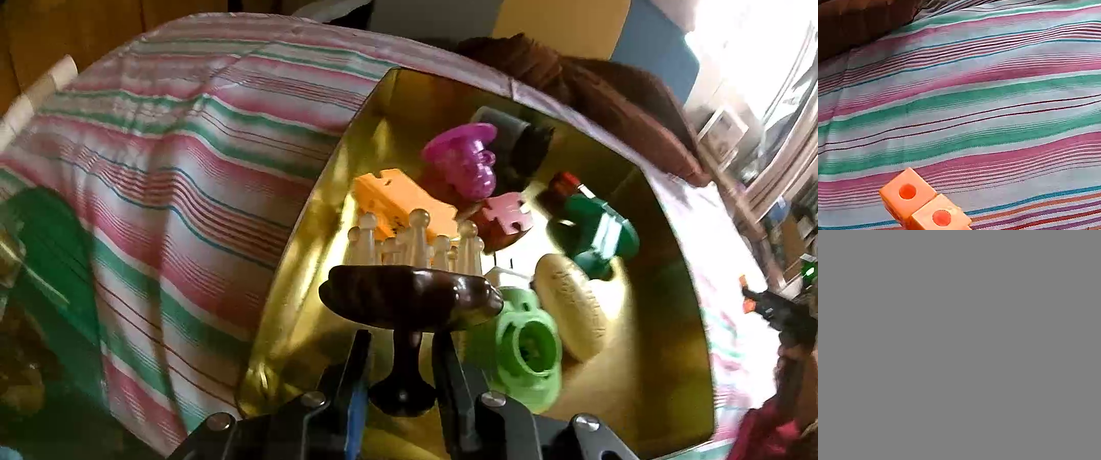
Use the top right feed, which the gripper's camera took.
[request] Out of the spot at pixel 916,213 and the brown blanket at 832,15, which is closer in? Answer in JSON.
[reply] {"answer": "spot at pixel 916,213"}
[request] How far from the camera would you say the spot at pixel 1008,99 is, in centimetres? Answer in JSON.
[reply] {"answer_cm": 21.1}
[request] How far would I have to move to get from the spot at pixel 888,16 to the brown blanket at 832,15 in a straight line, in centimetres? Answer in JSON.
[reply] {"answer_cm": 6.7}
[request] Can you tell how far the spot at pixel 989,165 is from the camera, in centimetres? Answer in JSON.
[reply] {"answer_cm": 17.6}
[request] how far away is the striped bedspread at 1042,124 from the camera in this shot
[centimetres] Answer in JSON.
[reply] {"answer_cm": 18.9}
